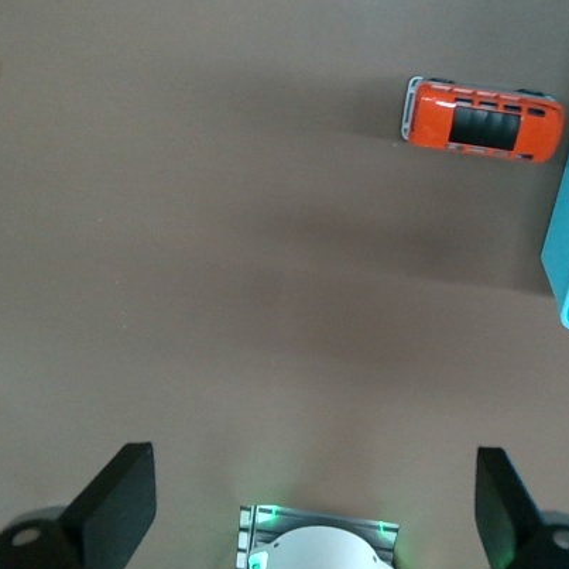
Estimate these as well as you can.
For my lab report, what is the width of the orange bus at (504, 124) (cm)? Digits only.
4.8
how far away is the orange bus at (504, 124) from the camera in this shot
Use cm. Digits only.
39.8
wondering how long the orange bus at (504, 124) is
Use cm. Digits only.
11.7
